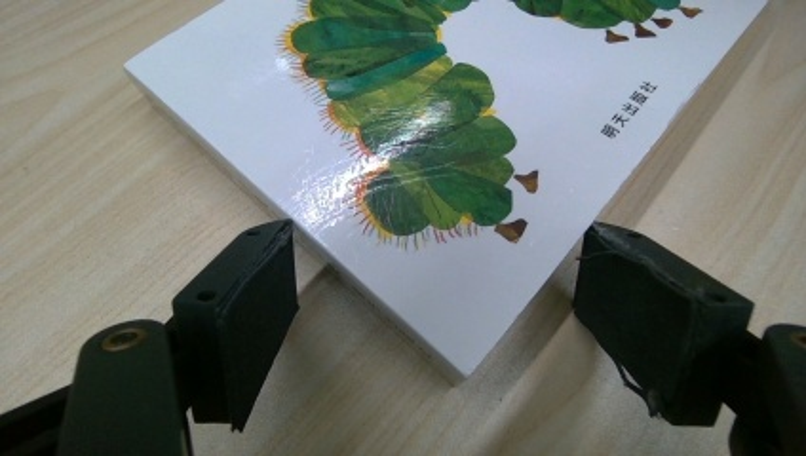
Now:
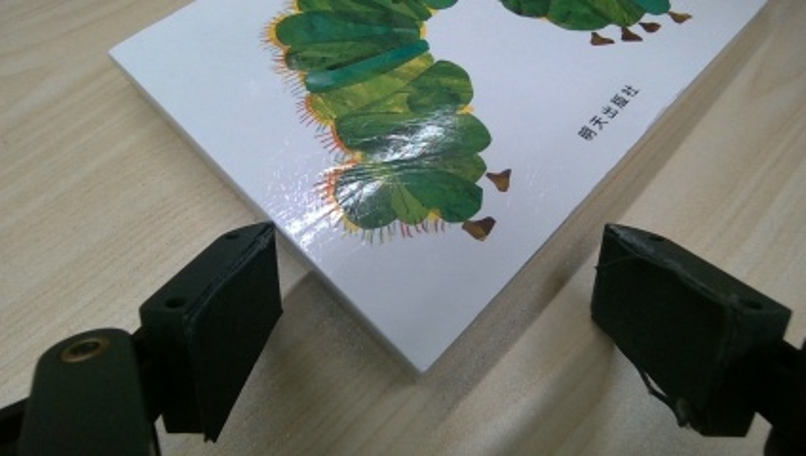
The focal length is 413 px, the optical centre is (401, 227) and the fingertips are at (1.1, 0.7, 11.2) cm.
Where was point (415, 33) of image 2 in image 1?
[431, 36]
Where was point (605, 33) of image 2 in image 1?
[619, 30]
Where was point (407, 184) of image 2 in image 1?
[436, 189]
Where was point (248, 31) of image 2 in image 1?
[263, 39]
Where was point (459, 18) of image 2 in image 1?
[473, 19]
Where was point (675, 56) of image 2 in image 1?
[689, 50]
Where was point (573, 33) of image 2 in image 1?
[587, 31]
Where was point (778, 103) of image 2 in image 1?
[789, 89]
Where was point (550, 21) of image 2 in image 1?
[563, 20]
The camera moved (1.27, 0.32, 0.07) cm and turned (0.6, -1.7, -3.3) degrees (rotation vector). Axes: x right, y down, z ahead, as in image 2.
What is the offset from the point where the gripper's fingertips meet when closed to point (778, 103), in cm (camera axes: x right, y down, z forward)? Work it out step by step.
Match in image 1: (789, 89)
Lens distortion: small
Without the rotation = (789, 89) rotated by (-0.6, 1.7, 3.3) degrees = (819, 113)
Disparity in x = 819 - 778 = 41 px
Pixels from centre = 819 - 401 = 418 px
Depth = (focal length * move right - pixels from centre * move ahead) / disparity = (413 * 1.27 - 418 * 0.07) / 41 = (524.51 - 29.26) / 41 = 495.25 / 41 = 12.1 cm
Right of the camera ≈ 11.2 cm
Down from the camera ≈ -3.7 cm
Offset = (right, down, depth) - fingertips = (11.2, -3.7, 12.1) - (1.1, 0.7, 11.2) = (10.1, -4.4, 0.9) cm
Would the fingertips close on that exact spot? no
